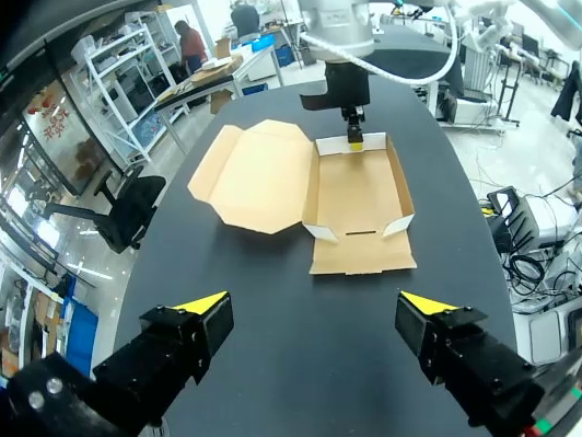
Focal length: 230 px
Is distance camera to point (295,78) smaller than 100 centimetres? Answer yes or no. No
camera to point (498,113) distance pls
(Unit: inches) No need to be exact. 43 inches, roughly.
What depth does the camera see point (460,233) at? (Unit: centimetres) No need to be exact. The camera is 28 centimetres from point (460,233).
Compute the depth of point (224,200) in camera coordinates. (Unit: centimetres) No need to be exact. Approximately 31 centimetres.
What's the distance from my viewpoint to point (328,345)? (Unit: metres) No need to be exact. The depth is 0.26 metres.
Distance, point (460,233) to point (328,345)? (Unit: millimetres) Best guess: 252 millimetres.
